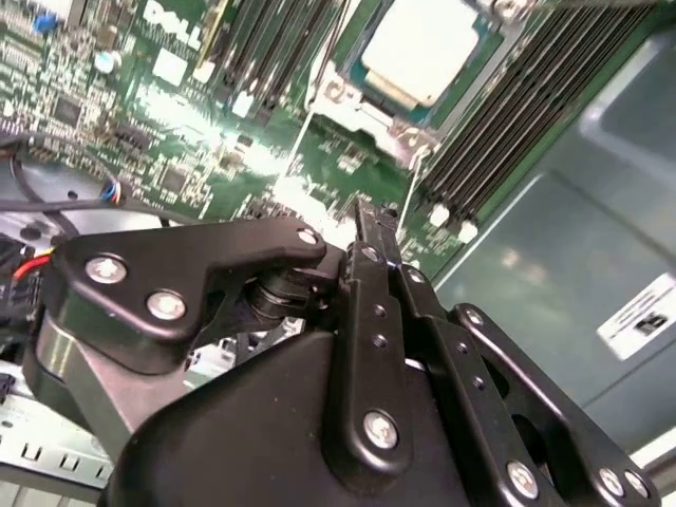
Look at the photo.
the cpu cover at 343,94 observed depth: 200 mm
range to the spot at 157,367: 68 mm
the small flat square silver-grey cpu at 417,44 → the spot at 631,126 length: 104 mm
